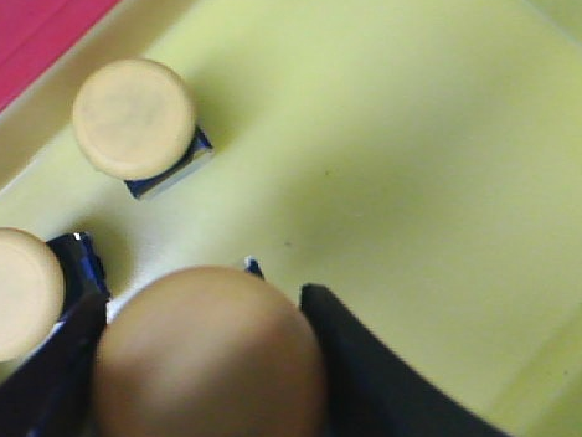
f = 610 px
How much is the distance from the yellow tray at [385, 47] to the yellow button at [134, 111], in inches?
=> 5.0 in
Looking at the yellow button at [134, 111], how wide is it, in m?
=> 0.039 m
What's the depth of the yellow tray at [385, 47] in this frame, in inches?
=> 10.3 in
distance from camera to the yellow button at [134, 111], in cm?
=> 19.0 cm
